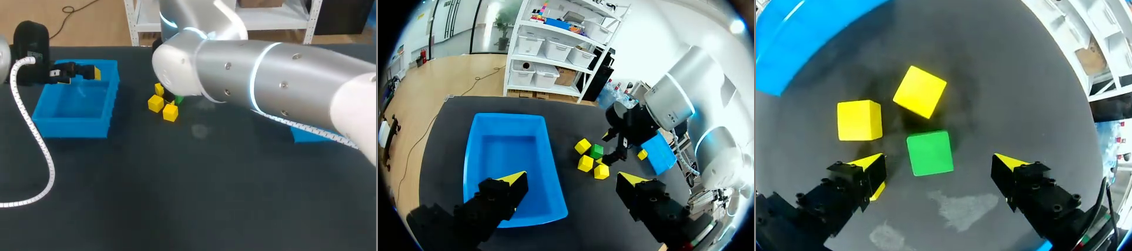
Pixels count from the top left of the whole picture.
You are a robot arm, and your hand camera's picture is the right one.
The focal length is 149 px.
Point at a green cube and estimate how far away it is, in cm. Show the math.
Pixel: (929, 153)
Opposite edges: (909, 156), (951, 150)
Span in pixels = √((951 − 909)² + (156 − 150)²) = 42 px
Real span ≈ 2.9 cm
Depth = focal length × real span / span in pixels = 149 × 2.9 / 42 = 10.3 cm
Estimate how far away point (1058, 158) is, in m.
0.135
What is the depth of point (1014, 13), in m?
0.153
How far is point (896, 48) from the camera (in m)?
0.132
